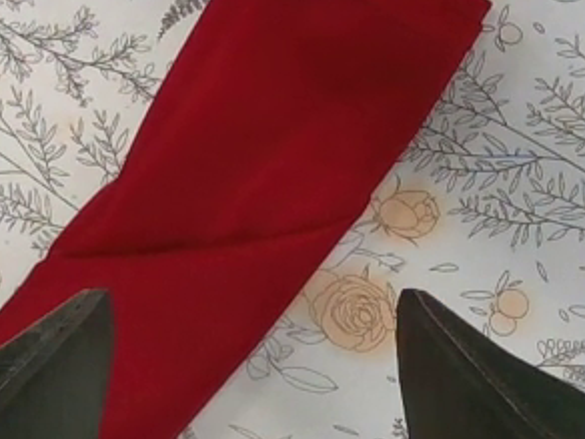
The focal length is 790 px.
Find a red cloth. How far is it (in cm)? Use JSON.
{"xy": [327, 43], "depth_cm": 22.4}
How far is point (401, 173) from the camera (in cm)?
25.9
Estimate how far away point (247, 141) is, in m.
0.24
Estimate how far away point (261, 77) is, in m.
0.23
